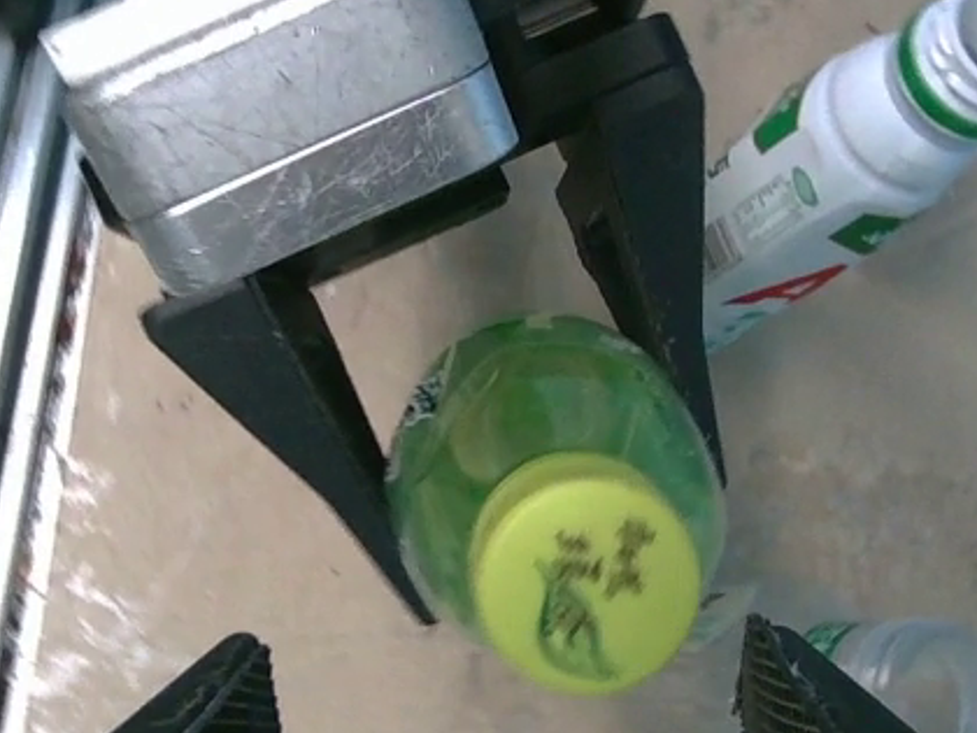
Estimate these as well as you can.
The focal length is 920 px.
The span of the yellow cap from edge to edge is 2.9 centimeters.
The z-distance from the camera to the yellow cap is 11.5 centimeters.
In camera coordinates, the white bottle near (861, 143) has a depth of 25.5 centimeters.
